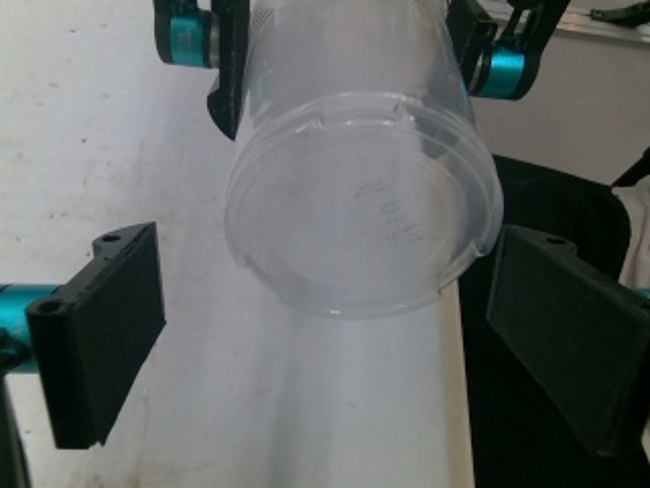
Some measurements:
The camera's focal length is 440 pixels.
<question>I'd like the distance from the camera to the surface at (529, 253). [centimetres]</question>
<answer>9.8cm</answer>
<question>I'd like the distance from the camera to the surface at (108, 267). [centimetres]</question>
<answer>7.9cm</answer>
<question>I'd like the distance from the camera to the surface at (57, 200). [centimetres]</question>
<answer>22.6cm</answer>
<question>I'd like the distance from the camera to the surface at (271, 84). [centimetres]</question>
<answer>10.2cm</answer>
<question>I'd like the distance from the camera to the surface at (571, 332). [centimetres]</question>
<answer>8.6cm</answer>
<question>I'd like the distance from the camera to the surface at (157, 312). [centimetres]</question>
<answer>10.3cm</answer>
